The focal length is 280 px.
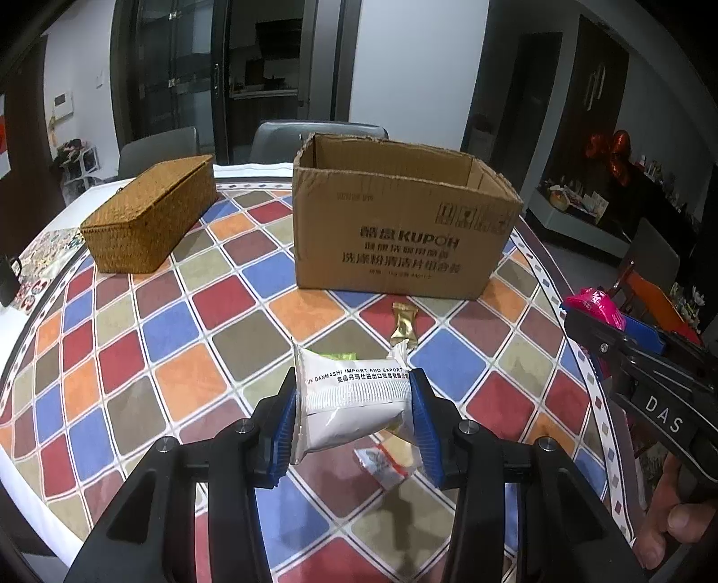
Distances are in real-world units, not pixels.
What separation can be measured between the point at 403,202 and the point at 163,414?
30.2cm

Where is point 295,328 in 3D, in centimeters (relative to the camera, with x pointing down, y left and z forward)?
(2.5, 6.3, 28.7)

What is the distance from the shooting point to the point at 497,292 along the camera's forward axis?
0.359 metres

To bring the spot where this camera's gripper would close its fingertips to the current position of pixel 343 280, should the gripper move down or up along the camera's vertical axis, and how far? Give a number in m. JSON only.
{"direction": "up", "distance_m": 0.062}

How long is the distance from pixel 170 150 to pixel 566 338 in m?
1.128

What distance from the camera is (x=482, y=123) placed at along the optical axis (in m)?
2.693

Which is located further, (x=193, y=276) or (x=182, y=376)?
(x=193, y=276)

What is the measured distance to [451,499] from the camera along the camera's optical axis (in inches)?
7.03

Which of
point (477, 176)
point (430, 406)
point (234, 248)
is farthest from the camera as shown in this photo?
point (234, 248)

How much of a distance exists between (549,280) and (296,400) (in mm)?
473

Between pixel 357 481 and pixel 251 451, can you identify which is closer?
pixel 251 451

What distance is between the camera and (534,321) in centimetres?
32.7

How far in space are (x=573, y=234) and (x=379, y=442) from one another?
2569 mm

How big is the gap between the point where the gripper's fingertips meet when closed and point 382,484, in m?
0.111

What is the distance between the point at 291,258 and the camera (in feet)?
1.198

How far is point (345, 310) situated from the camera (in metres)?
0.311

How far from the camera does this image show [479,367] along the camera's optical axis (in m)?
0.273

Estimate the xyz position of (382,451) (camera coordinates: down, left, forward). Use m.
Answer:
(0.117, -0.021, 0.199)

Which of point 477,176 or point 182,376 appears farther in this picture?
point 477,176

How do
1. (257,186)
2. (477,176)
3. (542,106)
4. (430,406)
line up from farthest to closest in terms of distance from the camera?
(542,106) → (257,186) → (477,176) → (430,406)

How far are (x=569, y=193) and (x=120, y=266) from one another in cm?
266.8

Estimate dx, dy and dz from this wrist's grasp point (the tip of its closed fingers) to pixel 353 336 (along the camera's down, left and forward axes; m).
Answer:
(-0.002, 0.002, 0.157)

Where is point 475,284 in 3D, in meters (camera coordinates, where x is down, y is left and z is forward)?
(-0.025, -0.146, 0.316)

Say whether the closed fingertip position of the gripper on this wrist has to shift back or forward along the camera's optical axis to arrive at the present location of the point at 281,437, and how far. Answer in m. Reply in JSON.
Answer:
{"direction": "back", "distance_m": 0.057}

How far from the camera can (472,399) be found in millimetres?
246

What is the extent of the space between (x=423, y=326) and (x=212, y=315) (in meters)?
0.241

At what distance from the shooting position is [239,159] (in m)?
2.542
